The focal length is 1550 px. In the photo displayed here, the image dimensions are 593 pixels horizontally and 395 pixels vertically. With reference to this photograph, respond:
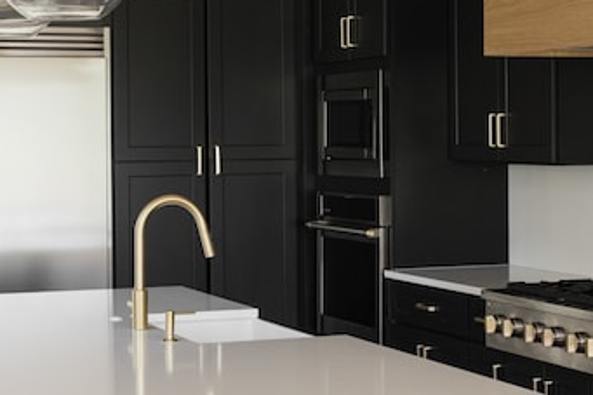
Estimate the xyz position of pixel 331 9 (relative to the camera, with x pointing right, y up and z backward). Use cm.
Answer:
(14, 78, -639)

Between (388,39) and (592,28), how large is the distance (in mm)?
1590

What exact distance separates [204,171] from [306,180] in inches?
17.9

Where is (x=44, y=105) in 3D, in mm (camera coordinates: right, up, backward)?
(-1009, 369, -6188)

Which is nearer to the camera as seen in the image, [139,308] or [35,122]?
[139,308]

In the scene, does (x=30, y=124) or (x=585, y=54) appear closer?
(x=585, y=54)

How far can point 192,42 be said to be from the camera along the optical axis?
21.2ft

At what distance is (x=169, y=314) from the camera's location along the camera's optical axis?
386cm

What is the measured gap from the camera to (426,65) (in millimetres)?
5951

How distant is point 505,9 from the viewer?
484 centimetres

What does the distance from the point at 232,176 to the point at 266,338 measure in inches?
94.6

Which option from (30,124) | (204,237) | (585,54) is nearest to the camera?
(204,237)

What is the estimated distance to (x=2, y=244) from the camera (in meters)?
6.18

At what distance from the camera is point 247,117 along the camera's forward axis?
654 centimetres

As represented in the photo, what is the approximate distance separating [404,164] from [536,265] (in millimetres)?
647

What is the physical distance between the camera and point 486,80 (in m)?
5.65

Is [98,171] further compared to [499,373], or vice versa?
[98,171]

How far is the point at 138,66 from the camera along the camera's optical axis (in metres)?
6.38

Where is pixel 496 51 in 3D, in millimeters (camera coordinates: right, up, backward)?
(635, 464, -4909)

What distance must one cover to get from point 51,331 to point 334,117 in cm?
253

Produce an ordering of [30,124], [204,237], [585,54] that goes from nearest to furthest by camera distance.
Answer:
1. [204,237]
2. [585,54]
3. [30,124]

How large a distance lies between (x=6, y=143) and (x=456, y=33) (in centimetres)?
183

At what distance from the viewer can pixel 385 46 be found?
5.94 m
